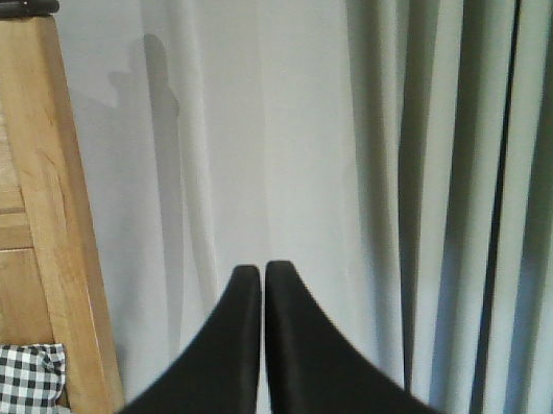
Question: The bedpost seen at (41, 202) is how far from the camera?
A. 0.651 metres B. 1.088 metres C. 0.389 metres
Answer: A

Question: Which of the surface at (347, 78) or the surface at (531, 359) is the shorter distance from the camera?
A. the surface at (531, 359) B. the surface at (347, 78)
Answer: B

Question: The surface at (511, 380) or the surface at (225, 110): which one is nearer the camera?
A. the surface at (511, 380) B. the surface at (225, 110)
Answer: B

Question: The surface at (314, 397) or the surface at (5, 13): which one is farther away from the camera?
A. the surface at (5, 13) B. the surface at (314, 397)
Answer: A

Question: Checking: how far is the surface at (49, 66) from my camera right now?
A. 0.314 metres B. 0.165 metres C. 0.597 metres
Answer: C

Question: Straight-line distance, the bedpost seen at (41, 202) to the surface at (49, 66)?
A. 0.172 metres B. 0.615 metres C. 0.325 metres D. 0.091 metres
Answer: A

